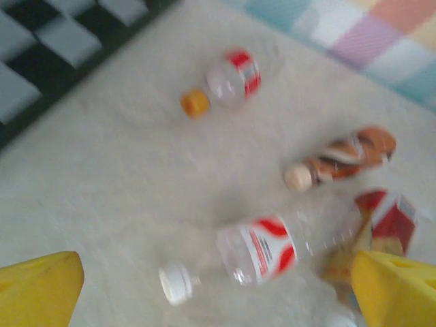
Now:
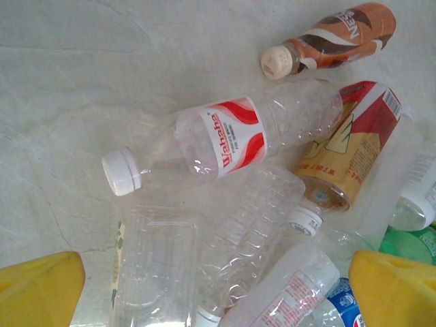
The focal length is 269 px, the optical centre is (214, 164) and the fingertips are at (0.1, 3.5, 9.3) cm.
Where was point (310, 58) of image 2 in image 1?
[326, 174]
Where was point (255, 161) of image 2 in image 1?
[287, 268]
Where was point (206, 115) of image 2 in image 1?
[245, 232]
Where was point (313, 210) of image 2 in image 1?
[348, 315]
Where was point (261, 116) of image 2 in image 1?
[290, 229]
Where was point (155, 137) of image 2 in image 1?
[203, 250]
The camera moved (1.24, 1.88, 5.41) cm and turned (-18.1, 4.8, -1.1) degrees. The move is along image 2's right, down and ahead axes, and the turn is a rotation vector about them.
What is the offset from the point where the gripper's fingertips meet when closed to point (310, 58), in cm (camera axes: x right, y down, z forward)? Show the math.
Same point in image 1: (326, 174)
Lens distortion: small
Corrected for the turn = (326, 174) rotated by (18.1, -4.8, 1.1) degrees = (304, 90)
Disparity in y = 90 - 58 = 32 px
Pixels from centre = 90 - 164 = -74 px
Depth = (focal length * move down - pixels from centre * move ahead) / disparity = (269 * 1.88 - (-74) * 5.41) / 32 = (505.72 - (-400.34)) / 32 = 906.06 / 32 = 28.3 cm
Right of the camera = (x - centre x) * depth / focal length = (310 - 214) * 28.3 / 269 = 10.1 cm
Down from the camera = (y - centre y) * depth / focal length = (58 - 164) * 28.3 / 269 = -11.2 cm
From the fingertips = (right, down, depth) - fingertips = (10.1, -11.2, 28.3) - (0.1, 3.5, 9.3) = (10.0, -14.7, 19.0) cm
Between the fingers? no
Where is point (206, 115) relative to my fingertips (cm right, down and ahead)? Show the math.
Same point in image 1: (245, 232)
Lens distortion: small
Corrected for the turn = (245, 232) rotated by (18.1, -4.8, 1.1) degrees = (221, 146)
Disparity in y = 146 - 115 = 31 px
Pixels from centre = 146 - 164 = -18 px
Depth = (focal length * move down - pixels from centre * move ahead) / disparity = (269 * 1.88 - (-18) * 5.41) / 31 = (505.72 - (-97.38)) / 31 = 603.1 / 31 = 19.5 cm
Right of the camera = (x - centre x) * depth / focal length = (206 - 214) * 19.5 / 269 = -0.6 cm
Down from the camera = (y - centre y) * depth / focal length = (115 - 164) * 19.5 / 269 = -3.6 cm
From the fingertips = (right, down, depth) - fingertips = (-0.6, -3.6, 19.5) - (0.1, 3.5, 9.3) = (-0.7, -7.1, 10.2) cm
Between the fingers? no
